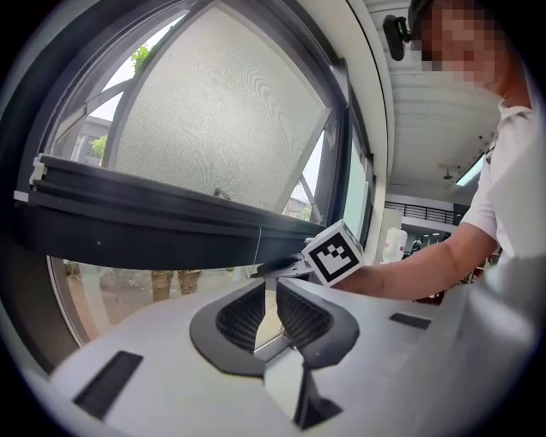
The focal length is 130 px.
In camera coordinates, the surface at x=312, y=255 has a depth of 17 cm.
Seen from the camera, of the surface at x=221, y=251 and the surface at x=252, y=97 the further one is the surface at x=252, y=97.
Seen from the camera, the surface at x=233, y=174 lies at a depth of 52 cm.
Checking the surface at x=227, y=182 against the surface at x=184, y=209, the one with less depth is the surface at x=184, y=209.
Between the surface at x=227, y=182 and the surface at x=221, y=251, the distance is 38 cm.
The depth of the surface at x=367, y=192 is 186 cm.
